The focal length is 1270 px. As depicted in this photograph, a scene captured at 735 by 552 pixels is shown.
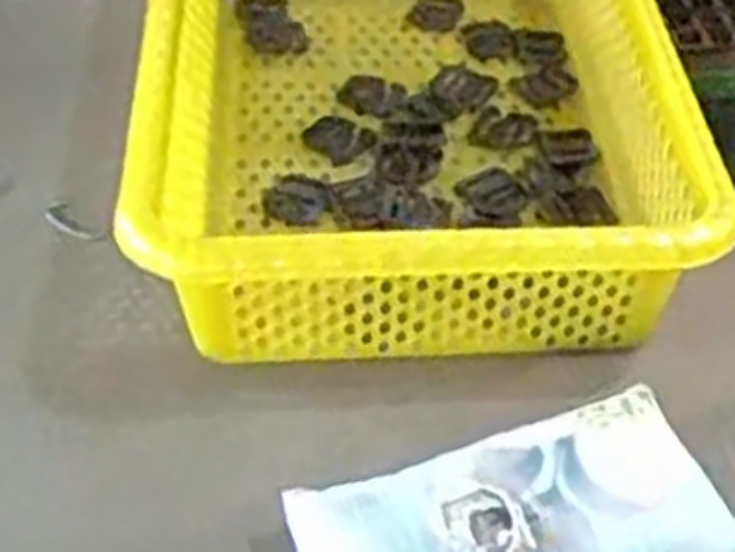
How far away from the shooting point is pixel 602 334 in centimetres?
56.7

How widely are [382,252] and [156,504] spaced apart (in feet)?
0.43

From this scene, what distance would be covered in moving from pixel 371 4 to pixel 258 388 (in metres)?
0.31

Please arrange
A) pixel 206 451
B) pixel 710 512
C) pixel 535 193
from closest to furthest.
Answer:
pixel 710 512, pixel 206 451, pixel 535 193

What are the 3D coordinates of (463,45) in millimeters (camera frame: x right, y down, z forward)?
(58, -138, 753)

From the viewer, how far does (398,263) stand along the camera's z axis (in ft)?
1.65

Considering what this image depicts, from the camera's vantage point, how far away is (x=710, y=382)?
1.985ft

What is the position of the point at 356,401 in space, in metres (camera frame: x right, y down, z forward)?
(-0.004, 0.055, 0.563)

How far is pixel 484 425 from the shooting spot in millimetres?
549

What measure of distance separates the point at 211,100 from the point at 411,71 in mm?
121

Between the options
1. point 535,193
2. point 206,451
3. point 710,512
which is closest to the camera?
point 710,512

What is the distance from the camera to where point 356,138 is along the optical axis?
0.69m

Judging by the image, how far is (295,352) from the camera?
566mm

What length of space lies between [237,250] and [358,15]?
316 mm

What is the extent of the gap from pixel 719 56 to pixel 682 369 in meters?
0.89

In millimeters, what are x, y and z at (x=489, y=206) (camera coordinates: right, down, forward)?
(63, -35, 645)

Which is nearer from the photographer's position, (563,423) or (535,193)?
(563,423)

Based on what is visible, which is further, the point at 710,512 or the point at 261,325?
the point at 261,325

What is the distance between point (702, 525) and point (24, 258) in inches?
13.45

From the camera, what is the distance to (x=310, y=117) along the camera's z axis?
0.70 m

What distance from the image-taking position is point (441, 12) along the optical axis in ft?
2.60

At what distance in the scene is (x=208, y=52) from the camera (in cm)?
68.8
